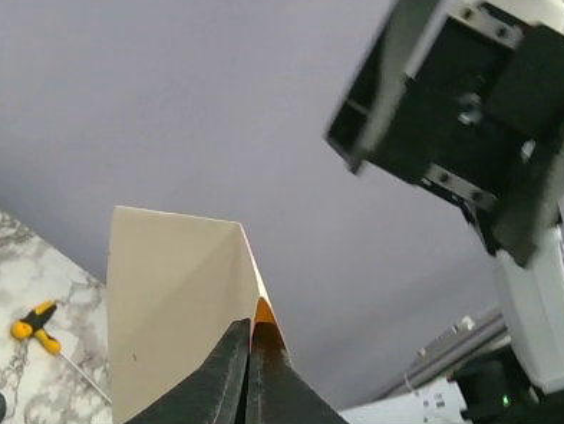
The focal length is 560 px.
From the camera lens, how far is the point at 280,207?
77.8 cm

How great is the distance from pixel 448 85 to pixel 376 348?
650mm

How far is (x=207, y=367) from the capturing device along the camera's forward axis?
0.345 feet

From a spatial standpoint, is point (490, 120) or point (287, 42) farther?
point (287, 42)

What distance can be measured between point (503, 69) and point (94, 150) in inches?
22.45

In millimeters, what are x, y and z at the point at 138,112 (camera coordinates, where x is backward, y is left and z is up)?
(-720, 181, 124)

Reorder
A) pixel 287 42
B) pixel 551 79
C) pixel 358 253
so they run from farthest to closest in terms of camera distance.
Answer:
pixel 358 253, pixel 287 42, pixel 551 79

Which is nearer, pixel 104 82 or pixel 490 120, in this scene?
pixel 490 120

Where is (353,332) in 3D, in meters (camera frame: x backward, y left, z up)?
(-0.874, -0.113, -0.190)

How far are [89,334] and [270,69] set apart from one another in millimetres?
398

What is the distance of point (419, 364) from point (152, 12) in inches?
25.08

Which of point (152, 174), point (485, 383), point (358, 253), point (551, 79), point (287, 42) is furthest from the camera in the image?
point (358, 253)

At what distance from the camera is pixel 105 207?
0.778m

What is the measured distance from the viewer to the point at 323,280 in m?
0.831

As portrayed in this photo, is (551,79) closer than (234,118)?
Yes

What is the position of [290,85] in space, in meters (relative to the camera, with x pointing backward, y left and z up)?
(-0.705, -0.010, 0.153)

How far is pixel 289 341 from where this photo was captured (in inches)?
34.69

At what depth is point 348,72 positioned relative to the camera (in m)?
0.696

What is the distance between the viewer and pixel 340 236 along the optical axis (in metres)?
0.798

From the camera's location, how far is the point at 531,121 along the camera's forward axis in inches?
11.78

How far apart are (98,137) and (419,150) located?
1.735 feet

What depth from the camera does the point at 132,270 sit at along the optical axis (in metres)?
0.210

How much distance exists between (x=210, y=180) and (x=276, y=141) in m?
0.103
